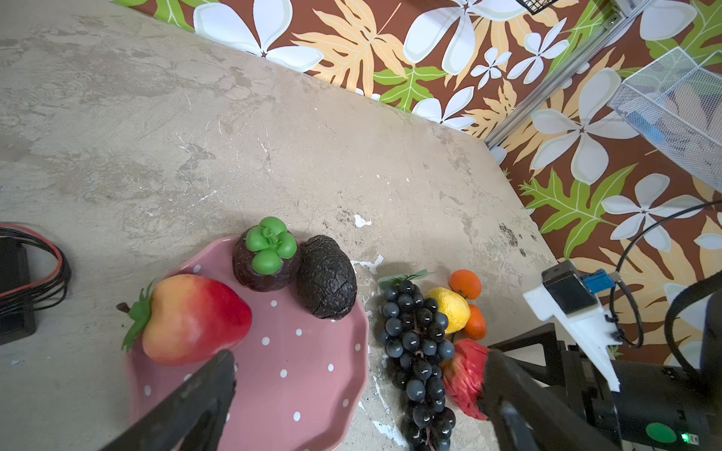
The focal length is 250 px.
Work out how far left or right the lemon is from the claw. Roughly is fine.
right: 4 inches
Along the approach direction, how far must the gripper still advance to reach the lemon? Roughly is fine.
7 inches
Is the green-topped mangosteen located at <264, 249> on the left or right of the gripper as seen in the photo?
left
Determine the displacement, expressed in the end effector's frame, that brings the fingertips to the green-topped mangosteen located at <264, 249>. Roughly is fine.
left: 3 inches, down: 1 inch, forward: 5 inches
